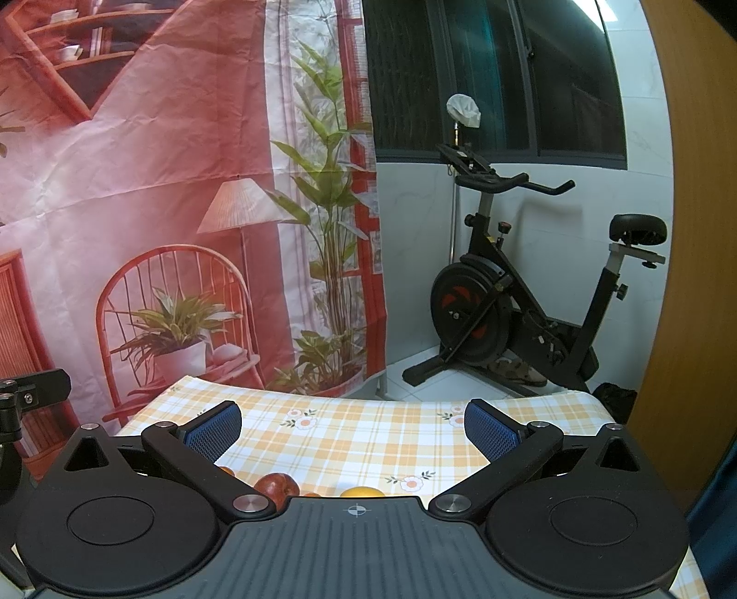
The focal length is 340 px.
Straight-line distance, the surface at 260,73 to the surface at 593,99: 53 in.
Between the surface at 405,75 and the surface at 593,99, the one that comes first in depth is the surface at 593,99.
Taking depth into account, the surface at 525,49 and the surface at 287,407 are 71 in apart.
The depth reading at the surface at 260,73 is 28 in.
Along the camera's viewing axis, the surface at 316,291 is 40 in out.
